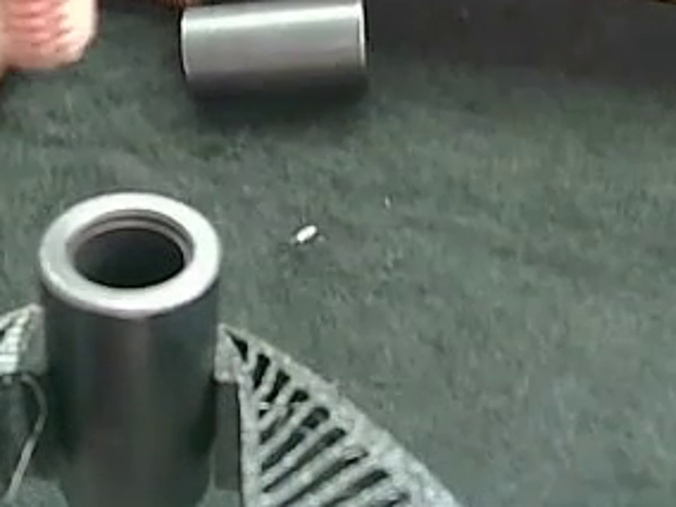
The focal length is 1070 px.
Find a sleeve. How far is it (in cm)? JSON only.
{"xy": [127, 332], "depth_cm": 10.8}
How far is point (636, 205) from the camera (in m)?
0.190
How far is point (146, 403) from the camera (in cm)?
11.4
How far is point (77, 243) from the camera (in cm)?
11.4
